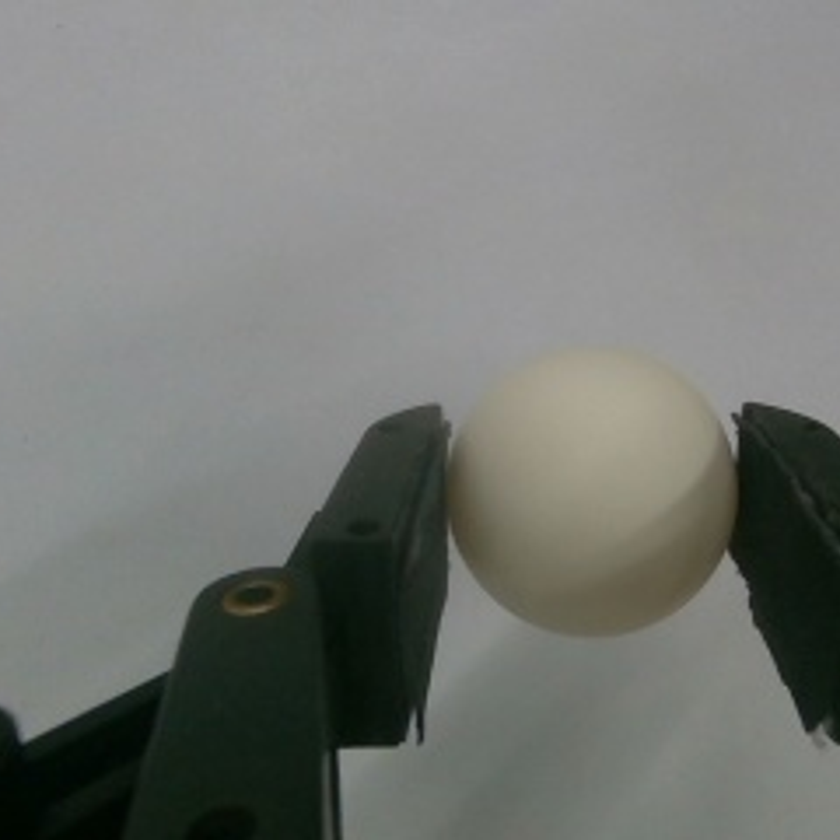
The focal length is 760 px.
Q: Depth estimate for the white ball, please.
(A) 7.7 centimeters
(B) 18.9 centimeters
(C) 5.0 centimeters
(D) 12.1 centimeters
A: A
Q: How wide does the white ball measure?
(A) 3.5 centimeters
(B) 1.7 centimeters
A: A
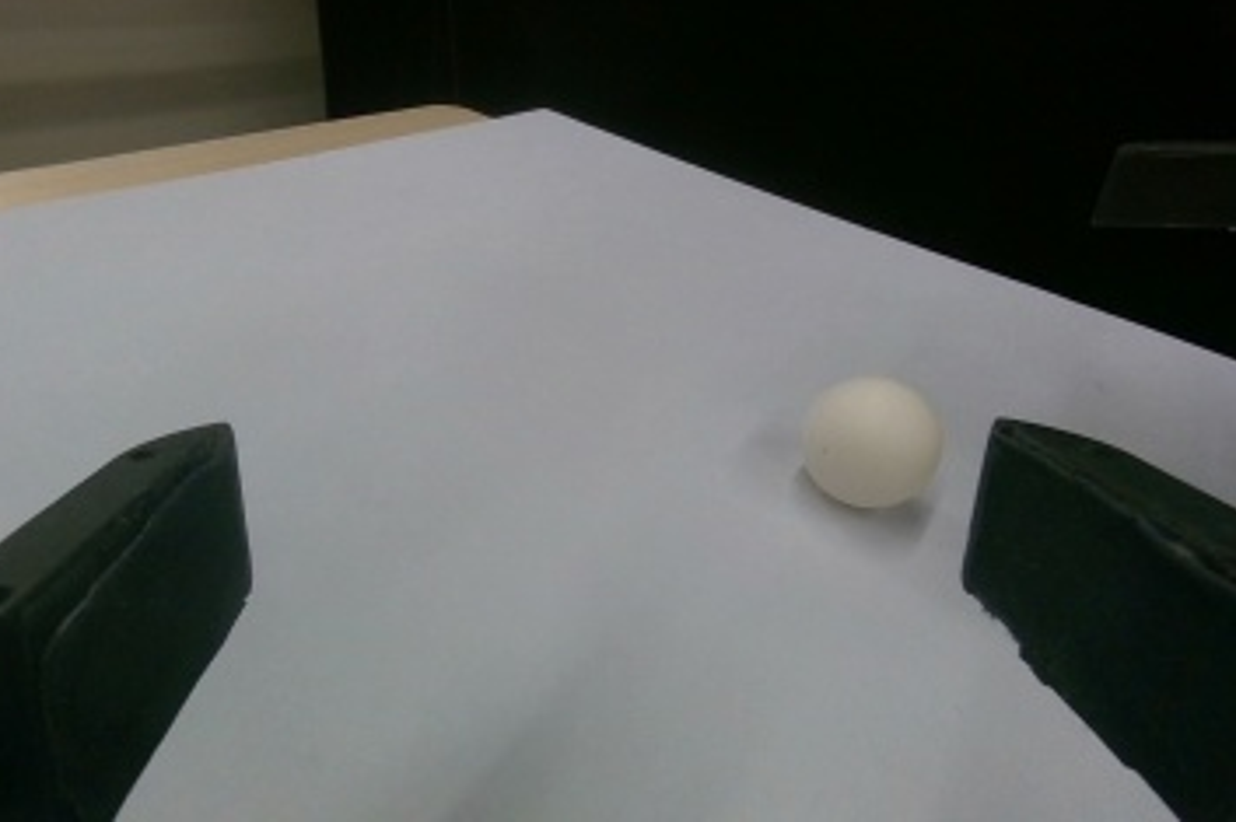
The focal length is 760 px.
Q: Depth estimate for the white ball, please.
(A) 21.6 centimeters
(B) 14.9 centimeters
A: A
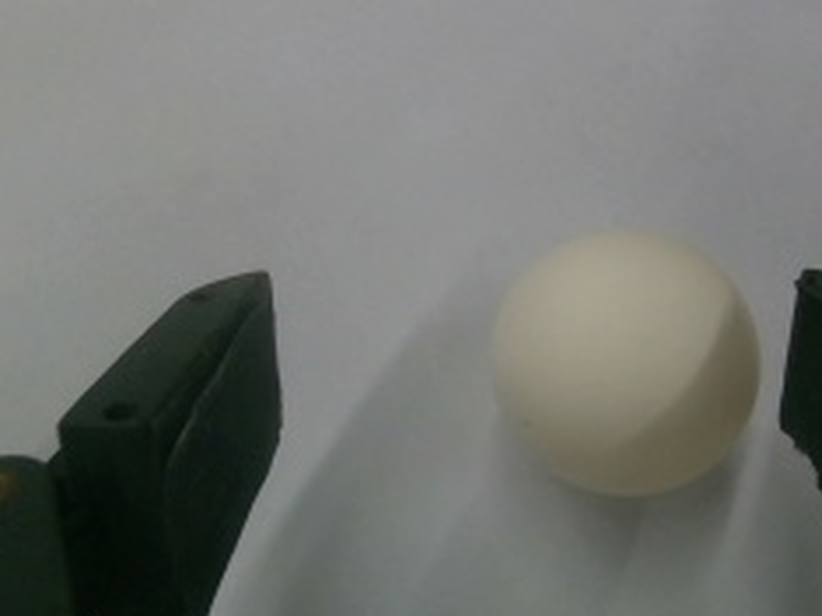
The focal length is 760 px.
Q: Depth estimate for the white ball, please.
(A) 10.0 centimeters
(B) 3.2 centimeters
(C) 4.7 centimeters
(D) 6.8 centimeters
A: A
